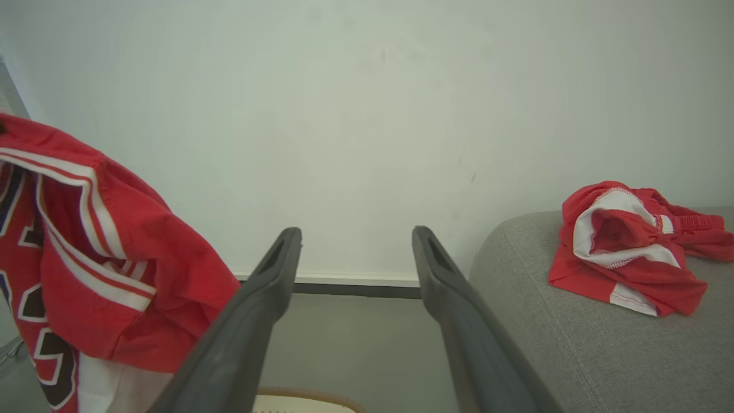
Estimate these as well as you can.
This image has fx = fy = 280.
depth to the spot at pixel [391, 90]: 21 in
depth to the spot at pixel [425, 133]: 22 in
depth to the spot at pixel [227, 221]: 29 in
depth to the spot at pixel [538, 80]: 19 in
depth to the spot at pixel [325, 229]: 28 in
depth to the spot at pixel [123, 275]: 7 in
